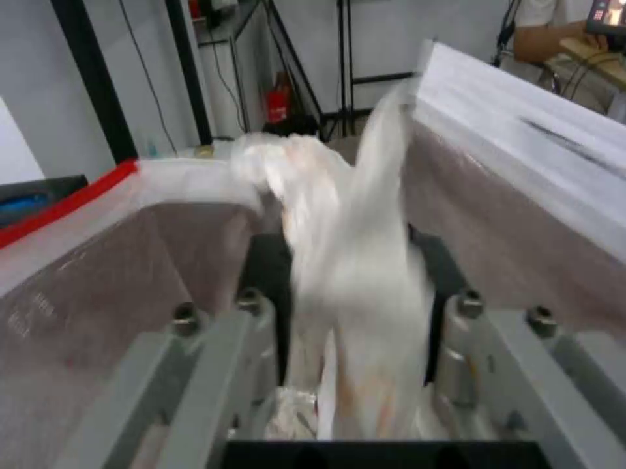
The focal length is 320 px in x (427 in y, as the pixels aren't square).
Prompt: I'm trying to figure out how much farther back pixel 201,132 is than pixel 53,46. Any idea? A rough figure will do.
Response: 0.6 metres

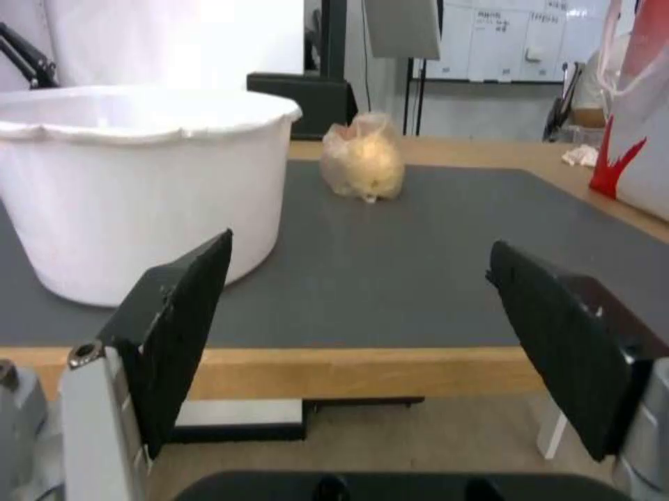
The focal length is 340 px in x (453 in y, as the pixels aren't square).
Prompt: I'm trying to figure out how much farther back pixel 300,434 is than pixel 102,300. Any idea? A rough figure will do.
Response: 0.9 metres

